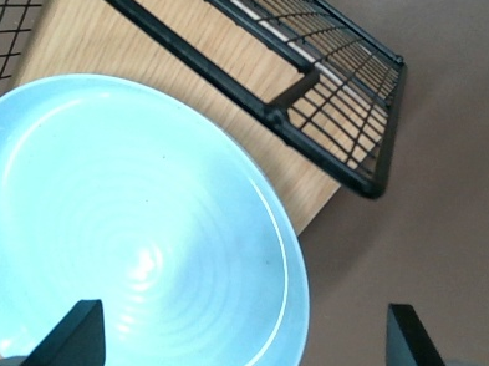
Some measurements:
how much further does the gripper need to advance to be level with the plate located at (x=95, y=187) 7.1 cm or so.
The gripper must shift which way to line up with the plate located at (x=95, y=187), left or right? I'd say left.
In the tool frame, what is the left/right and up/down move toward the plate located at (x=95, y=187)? Move 7.8 cm left and 2.9 cm up.
